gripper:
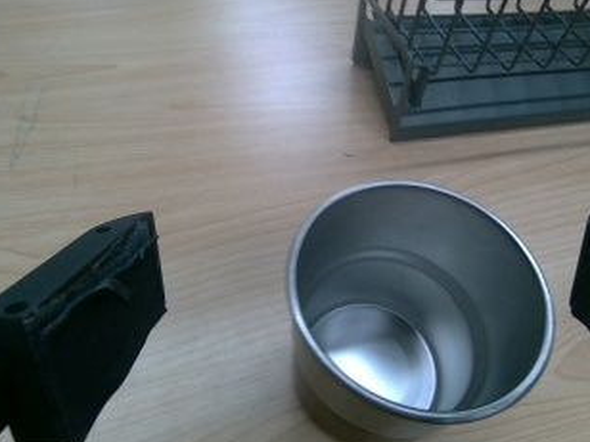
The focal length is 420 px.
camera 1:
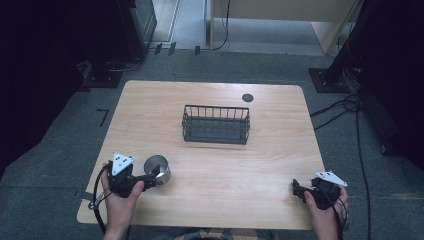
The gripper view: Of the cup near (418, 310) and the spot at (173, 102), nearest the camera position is the cup near (418, 310).
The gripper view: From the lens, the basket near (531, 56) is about 29.2 centimetres away.
